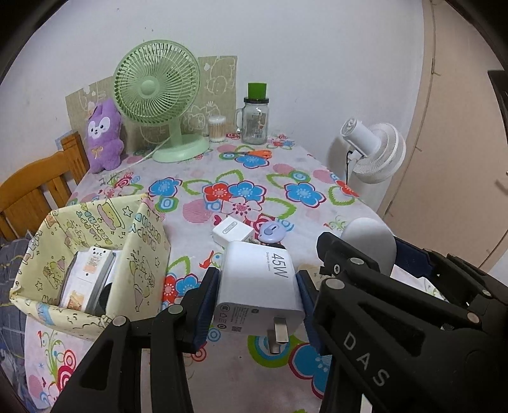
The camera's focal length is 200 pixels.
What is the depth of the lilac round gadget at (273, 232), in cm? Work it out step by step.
Physical size ≈ 3.8 cm
Opposite edges: (259, 230), (285, 235)
Size in pixels = √((285 − 259)² + (235 − 230)²) = 26 px
Depth = focal length × physical size / size in pixels = 200 × 3.8 / 26 = 29.2 cm
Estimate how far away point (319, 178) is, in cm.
42.4
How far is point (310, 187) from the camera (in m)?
0.39
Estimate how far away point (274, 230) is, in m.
0.29
